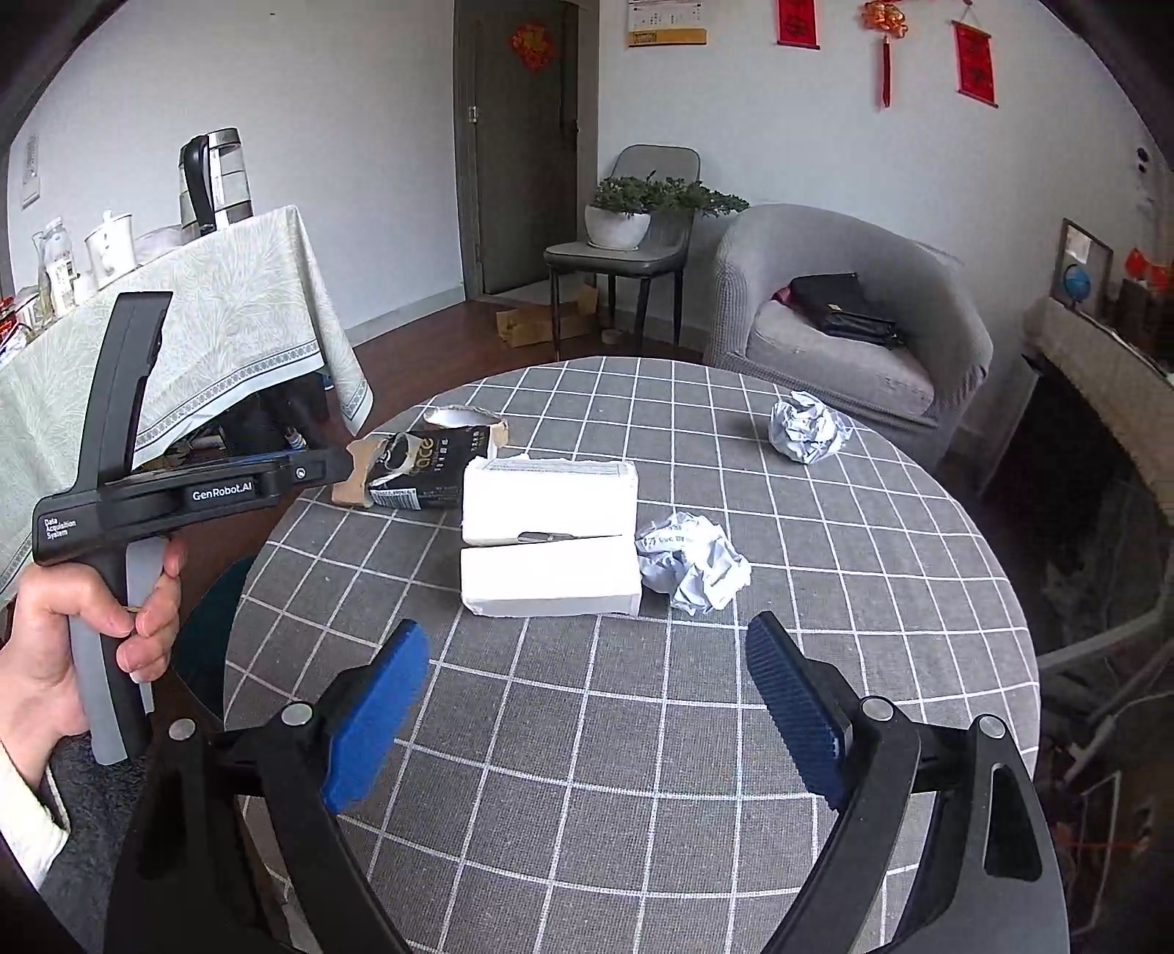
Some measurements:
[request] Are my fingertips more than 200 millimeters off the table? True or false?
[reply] False
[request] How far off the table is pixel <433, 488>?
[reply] 16 millimeters
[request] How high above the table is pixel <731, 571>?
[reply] 33 millimeters
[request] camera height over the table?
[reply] 176 millimeters
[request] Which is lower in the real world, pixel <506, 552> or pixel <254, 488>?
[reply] Pixel <506, 552>
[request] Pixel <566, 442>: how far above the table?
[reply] 0 millimeters
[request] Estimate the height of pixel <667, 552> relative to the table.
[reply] 39 millimeters
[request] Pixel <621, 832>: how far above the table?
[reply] 0 millimeters
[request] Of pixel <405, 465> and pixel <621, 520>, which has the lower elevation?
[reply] Pixel <405, 465>
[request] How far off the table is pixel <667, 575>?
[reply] 32 millimeters
